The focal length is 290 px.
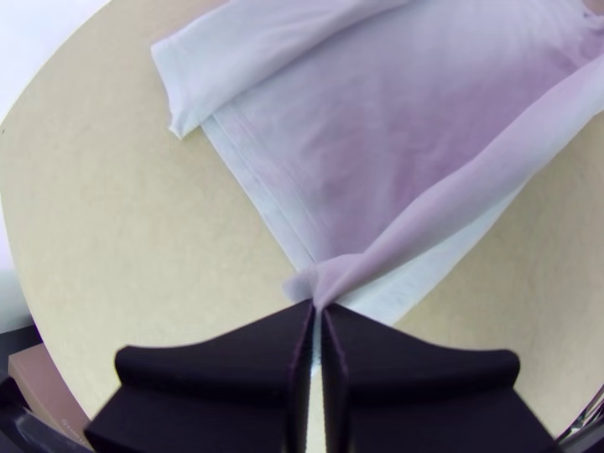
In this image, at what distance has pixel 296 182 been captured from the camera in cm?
19.5

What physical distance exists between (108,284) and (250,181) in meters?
0.148

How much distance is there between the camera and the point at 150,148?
203mm

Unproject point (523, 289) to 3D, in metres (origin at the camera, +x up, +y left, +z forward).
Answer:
(-0.051, -0.179, 0.180)

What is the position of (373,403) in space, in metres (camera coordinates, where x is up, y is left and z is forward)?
(-0.028, -0.011, 0.038)

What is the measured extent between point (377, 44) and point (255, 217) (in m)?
0.170

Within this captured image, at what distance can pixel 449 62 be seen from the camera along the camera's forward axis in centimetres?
19.4

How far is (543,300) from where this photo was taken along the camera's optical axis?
178mm

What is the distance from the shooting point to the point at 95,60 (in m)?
0.216

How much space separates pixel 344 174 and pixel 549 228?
18.7 centimetres

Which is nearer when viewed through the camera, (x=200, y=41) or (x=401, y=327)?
(x=401, y=327)

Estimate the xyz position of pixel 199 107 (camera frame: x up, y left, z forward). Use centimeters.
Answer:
(9.2, 8.1, 20.3)

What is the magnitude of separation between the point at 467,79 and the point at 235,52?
0.642 ft

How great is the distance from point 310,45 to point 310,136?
0.271ft

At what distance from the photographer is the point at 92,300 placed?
199 millimetres

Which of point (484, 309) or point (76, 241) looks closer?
point (484, 309)

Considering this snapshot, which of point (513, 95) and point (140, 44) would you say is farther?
point (140, 44)

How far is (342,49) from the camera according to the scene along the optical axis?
0.652ft

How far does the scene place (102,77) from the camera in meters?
0.213

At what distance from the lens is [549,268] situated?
180 mm

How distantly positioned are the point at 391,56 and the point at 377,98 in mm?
45
